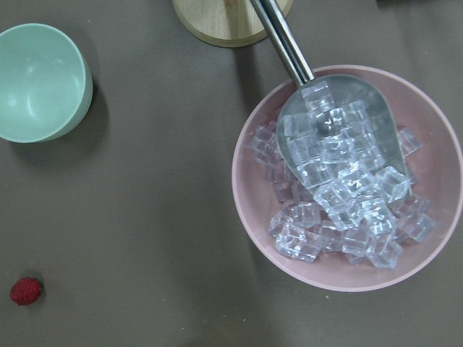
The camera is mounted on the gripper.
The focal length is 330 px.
Looking at the strawberry at (27, 291), how wide is it? My estimate is 32 mm.
Find the depth of the strawberry at (27, 291). I'd say 385 mm.
